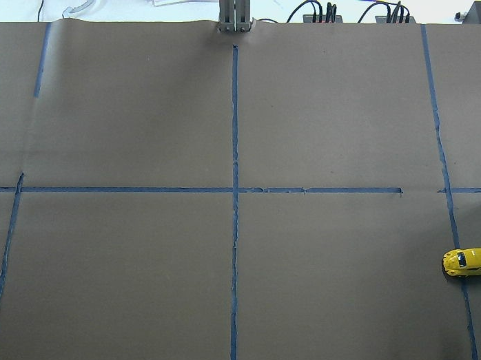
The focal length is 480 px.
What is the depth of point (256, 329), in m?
0.804
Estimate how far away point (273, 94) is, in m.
0.981
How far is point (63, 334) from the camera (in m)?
0.798
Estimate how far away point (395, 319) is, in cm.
81.7
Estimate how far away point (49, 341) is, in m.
0.796
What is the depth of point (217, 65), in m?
0.996
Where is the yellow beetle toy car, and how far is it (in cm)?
(464, 261), 81.1 cm
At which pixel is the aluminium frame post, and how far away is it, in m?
(233, 15), 0.993 m
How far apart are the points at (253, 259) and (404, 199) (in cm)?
30.3
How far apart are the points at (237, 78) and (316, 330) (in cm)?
53.8
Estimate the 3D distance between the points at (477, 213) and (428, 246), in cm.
12.2
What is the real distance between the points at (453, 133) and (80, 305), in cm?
76.8
